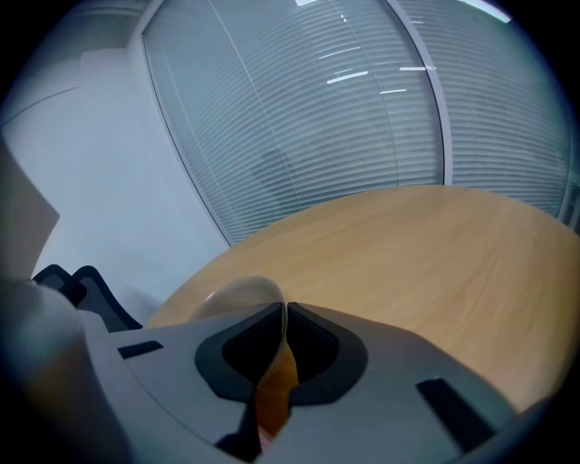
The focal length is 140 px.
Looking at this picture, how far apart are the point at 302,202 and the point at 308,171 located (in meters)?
0.113

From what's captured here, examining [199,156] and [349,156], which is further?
[199,156]

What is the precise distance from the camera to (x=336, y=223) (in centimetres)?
27.2

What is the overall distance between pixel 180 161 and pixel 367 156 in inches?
33.25

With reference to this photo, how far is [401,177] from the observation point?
320mm

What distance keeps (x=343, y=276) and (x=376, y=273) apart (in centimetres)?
4.1

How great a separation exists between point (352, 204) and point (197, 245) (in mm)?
849

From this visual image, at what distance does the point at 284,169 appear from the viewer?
442mm

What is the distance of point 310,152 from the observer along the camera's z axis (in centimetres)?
38.3

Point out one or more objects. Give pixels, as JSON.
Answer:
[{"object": "bowl", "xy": [236, 294]}]

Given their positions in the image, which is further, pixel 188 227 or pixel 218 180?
pixel 188 227

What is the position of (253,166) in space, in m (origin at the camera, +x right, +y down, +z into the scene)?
(-0.136, -0.253, 0.472)

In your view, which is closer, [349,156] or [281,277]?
[281,277]

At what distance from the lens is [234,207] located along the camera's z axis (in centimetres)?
62.2

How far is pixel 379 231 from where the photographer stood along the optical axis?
202 millimetres

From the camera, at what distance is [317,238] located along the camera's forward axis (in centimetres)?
24.8

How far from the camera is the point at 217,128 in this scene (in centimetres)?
42.4

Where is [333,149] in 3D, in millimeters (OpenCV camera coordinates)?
(128, -247, 356)
